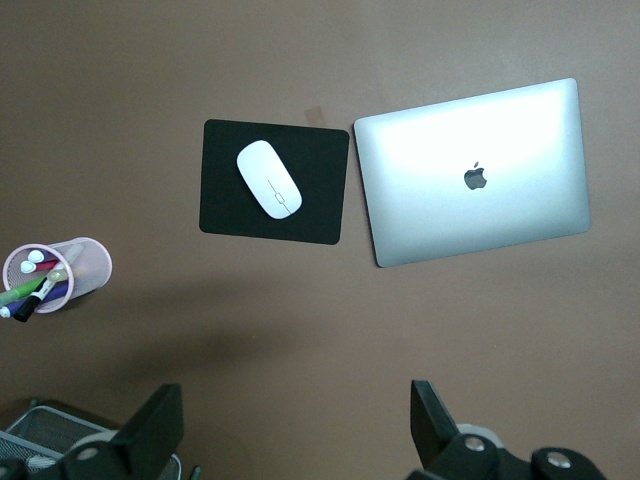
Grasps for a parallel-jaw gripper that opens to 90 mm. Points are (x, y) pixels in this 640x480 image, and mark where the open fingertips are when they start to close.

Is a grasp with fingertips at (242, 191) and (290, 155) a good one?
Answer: Yes

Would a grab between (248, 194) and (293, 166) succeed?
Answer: Yes

